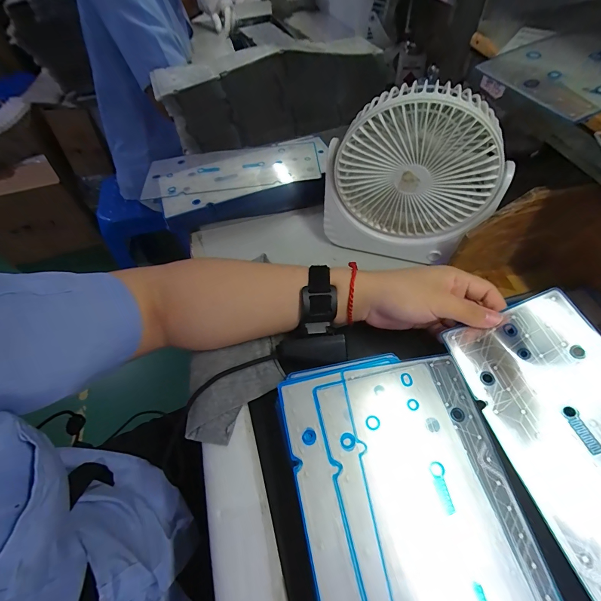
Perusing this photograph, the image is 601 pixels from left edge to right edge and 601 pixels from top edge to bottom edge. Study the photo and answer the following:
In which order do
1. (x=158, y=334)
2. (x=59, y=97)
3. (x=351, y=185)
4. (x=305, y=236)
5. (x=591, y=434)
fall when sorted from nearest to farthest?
(x=591, y=434) < (x=158, y=334) < (x=351, y=185) < (x=305, y=236) < (x=59, y=97)

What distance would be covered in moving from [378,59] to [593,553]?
29.70 inches

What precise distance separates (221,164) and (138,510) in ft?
1.703

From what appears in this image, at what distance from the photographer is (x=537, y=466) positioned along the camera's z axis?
232 millimetres

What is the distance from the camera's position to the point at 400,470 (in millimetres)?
254

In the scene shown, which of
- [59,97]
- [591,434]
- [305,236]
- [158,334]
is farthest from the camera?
[59,97]

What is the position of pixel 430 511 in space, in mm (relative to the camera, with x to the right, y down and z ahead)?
(97, 159, 238)

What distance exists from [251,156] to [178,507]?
562mm

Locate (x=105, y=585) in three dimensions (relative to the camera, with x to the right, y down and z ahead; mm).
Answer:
(-199, 291, 323)

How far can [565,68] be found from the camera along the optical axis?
0.914 feet

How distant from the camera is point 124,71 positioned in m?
0.662

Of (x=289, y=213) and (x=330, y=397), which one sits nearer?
(x=330, y=397)

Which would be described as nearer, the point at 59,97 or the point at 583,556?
the point at 583,556

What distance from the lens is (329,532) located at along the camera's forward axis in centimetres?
23.4

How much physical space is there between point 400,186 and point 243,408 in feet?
0.960

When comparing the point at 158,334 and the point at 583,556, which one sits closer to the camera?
the point at 583,556

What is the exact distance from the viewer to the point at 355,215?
405 mm

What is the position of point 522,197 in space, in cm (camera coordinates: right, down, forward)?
(22.1, -10.2, 31.5)

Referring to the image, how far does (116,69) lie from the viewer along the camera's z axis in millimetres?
664

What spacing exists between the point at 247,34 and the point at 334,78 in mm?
677

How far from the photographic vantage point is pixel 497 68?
0.290m

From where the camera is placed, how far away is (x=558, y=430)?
24.1cm

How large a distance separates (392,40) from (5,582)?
1.071 meters
